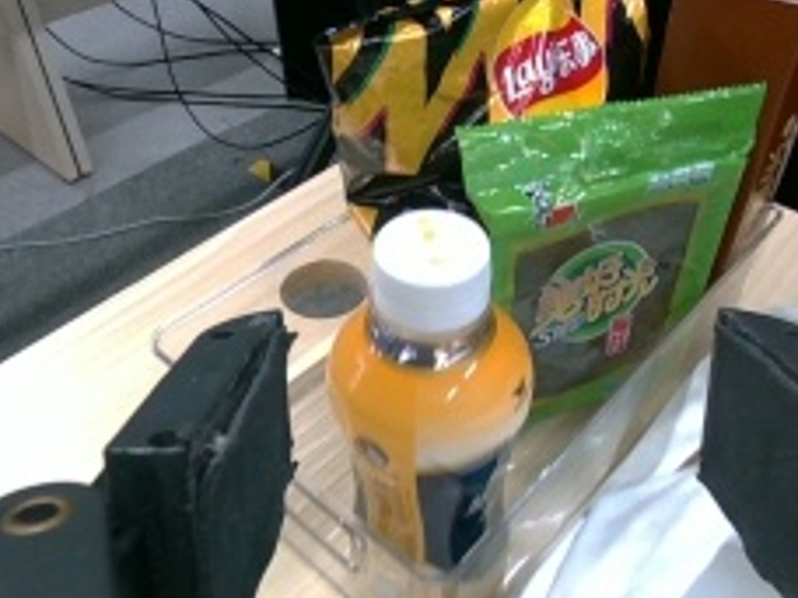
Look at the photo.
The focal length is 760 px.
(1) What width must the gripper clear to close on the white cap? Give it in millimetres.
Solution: 28
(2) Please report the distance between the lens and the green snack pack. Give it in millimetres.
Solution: 272
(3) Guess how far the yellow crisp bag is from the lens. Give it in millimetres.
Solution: 285
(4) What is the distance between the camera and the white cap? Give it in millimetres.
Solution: 183
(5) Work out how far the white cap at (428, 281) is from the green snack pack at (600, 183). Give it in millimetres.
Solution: 114
